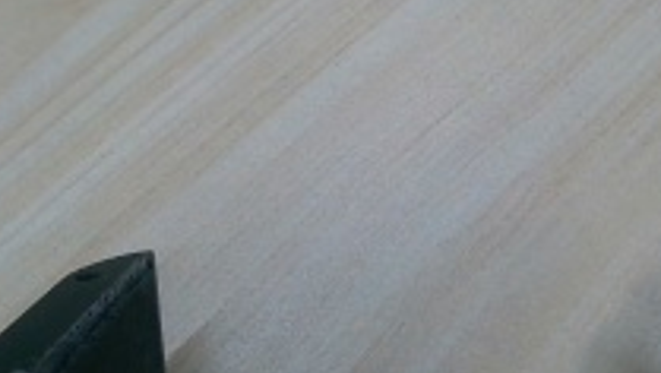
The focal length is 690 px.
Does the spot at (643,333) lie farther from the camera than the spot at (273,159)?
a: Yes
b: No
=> b: No
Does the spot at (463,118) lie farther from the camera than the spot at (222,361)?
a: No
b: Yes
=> b: Yes
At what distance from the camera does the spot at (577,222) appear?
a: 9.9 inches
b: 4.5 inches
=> b: 4.5 inches
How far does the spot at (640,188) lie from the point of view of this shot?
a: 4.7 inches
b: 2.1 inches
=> a: 4.7 inches
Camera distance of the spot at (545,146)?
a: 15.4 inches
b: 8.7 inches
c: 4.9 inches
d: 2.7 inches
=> c: 4.9 inches
